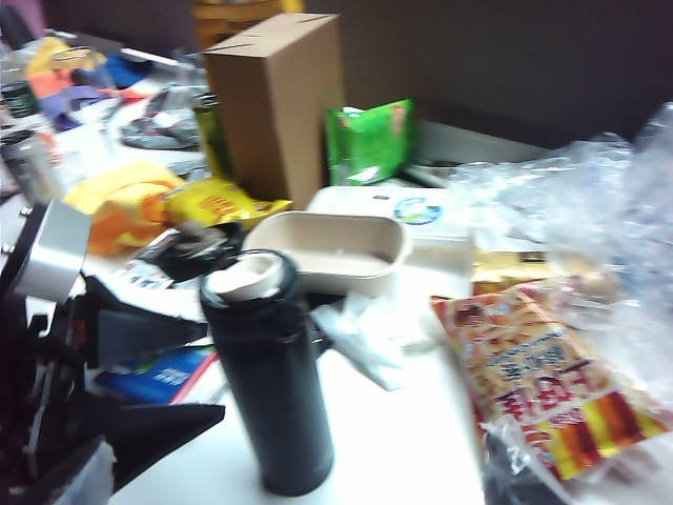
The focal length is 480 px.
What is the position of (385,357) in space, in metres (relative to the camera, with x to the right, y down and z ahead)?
(0.041, 0.102, 0.458)

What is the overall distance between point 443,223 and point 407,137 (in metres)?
0.222

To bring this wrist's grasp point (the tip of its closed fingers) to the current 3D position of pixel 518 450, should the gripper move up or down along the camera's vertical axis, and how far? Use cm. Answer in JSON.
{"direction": "down", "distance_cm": 11.4}

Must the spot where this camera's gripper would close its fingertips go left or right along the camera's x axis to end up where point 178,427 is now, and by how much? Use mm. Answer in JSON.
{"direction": "left", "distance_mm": 80}

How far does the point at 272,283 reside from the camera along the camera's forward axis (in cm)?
27.1

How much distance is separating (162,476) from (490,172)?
1.451 feet

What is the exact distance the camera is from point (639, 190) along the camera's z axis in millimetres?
405

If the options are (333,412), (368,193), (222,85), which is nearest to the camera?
(333,412)

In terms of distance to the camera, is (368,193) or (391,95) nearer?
(368,193)

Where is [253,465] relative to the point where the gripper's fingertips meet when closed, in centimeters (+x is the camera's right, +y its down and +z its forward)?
(-6.6, 14.5, 31.1)

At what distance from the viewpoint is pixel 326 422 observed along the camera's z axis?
1.185 ft

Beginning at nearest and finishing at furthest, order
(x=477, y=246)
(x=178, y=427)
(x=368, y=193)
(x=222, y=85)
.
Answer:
(x=178, y=427) → (x=477, y=246) → (x=222, y=85) → (x=368, y=193)

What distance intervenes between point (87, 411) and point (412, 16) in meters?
0.686

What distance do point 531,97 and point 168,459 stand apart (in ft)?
2.033

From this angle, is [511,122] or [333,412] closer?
[333,412]

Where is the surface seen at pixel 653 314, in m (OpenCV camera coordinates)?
(0.235, 0.048, 0.363)

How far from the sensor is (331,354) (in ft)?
1.617

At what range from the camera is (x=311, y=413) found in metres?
0.332

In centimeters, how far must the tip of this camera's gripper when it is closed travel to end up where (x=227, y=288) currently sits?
18.3

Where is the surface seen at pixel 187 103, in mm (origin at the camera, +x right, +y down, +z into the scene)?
(-318, -303, 988)

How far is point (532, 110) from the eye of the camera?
67.2cm

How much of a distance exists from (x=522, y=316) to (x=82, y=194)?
58.7cm

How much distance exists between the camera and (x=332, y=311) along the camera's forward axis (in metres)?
0.517

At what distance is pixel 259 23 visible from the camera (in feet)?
2.245

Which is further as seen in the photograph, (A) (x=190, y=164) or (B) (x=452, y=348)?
(A) (x=190, y=164)

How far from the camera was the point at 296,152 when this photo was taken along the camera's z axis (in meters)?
0.622

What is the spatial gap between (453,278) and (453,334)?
13.0 centimetres
